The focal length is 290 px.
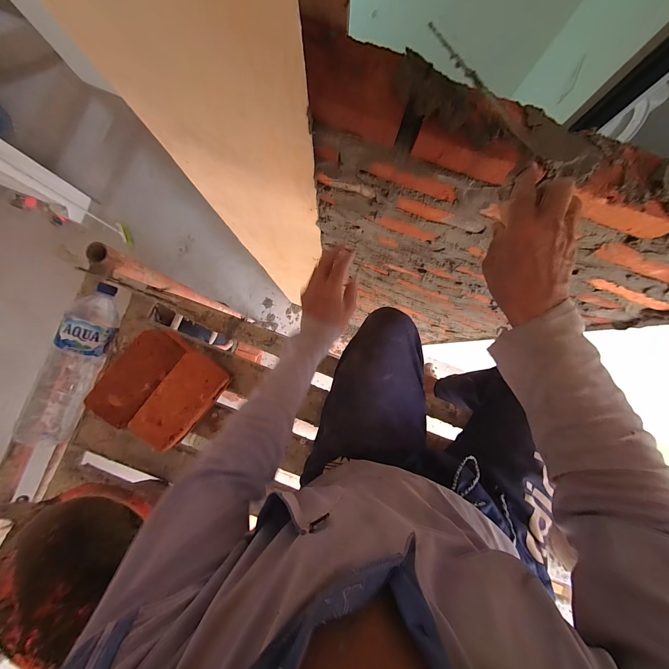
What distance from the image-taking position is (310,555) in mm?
224

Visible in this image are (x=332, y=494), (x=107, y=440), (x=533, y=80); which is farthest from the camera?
(x=533, y=80)

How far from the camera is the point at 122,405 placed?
478 millimetres

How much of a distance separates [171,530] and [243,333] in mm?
363

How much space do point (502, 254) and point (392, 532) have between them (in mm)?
281

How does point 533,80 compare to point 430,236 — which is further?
point 533,80

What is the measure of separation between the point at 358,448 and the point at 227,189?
0.58 metres

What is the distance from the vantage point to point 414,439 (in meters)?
0.48

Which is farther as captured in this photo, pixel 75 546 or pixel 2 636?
pixel 75 546

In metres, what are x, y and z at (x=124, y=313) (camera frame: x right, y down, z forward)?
(-0.419, -0.043, 0.583)

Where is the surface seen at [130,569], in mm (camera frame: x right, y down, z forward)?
(-159, 184, 229)

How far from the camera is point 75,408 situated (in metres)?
0.55

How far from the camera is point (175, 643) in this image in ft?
0.54

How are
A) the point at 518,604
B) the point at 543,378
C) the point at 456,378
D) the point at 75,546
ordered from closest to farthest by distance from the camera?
the point at 518,604
the point at 543,378
the point at 75,546
the point at 456,378

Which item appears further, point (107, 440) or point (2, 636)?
point (107, 440)

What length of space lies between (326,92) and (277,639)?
1.602ft

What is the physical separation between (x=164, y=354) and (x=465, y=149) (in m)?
0.53

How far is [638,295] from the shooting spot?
48.7cm

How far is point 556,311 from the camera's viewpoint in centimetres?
27.8

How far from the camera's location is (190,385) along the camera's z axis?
49.2cm

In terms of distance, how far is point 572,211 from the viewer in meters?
0.28

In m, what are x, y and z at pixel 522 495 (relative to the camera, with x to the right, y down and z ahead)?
(0.281, 0.241, 0.439)

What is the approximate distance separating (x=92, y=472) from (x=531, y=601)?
687mm
